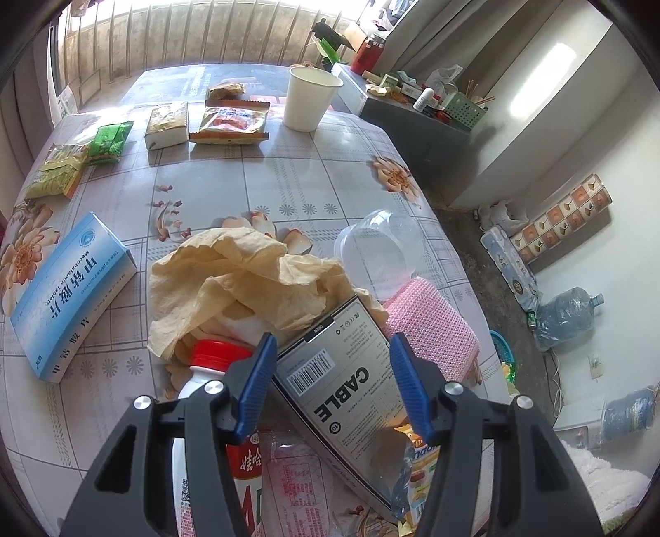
I need to know which is nearer the camera, the spot at (484, 340) or the spot at (380, 197). Answer in JSON.
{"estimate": "spot at (484, 340)"}
How far back is the table near (231, 182) relative to the spot at (210, 252), as seen by the camera? Measure in inches. Answer in JSON.
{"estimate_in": 3.5}
In this picture, how far from the camera is the spot at (149, 98)? Measure in inches. Answer in JSON.
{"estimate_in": 12.8}
Is the spot at (348, 462) more distant from the camera than 10 inches? Answer in JSON.
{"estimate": false}
